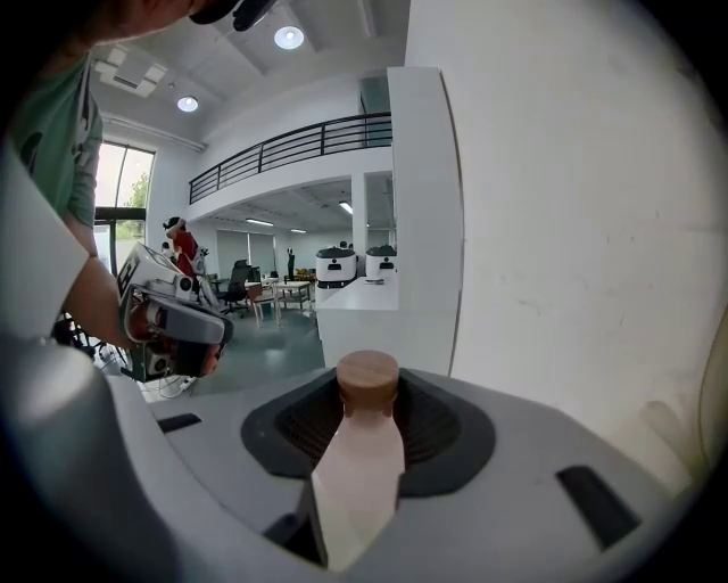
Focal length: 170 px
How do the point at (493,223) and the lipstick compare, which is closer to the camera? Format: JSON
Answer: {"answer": null}
Where in the image do you see the wooden cap, and how far from the camera (in metres)? Format: JSON
Answer: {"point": [370, 383], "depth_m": 0.09}
How far away does the point at (380,216) sit from the point where this was shot, in metres? Format: JSON
Answer: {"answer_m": 4.88}
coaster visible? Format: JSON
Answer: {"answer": false}
